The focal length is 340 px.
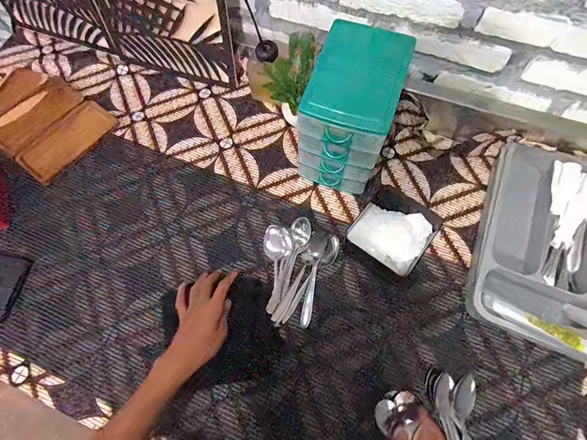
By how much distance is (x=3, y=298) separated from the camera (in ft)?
1.985

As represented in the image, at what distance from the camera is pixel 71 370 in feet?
1.839

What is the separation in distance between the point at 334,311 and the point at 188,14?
629 mm

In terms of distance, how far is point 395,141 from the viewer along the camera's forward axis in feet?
2.366

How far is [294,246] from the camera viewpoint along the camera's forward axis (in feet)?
2.059

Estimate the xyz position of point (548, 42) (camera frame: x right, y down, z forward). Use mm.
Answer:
(381, -266, 534)

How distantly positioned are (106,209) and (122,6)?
41.4cm

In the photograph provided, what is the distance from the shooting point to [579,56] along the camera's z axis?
1.759ft

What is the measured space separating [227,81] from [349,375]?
644 millimetres

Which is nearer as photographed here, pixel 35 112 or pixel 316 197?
pixel 316 197

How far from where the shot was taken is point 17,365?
56.2 cm

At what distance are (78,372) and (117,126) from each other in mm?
507

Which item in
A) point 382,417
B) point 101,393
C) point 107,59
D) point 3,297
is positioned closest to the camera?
point 382,417

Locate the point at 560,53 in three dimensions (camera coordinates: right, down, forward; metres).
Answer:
(0.405, -0.253, 0.543)

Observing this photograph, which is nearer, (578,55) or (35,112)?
(578,55)

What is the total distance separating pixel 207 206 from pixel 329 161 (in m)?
0.252

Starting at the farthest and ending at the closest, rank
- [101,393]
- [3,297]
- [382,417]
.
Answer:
[3,297] → [101,393] → [382,417]

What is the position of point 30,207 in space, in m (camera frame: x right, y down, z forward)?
(-0.553, -0.027, 0.702)

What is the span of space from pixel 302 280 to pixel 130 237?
1.100 ft

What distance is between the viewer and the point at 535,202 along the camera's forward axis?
24.88 inches

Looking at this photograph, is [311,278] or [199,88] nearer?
[311,278]

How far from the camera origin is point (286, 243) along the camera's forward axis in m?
0.605

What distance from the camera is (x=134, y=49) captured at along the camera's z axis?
31.11 inches
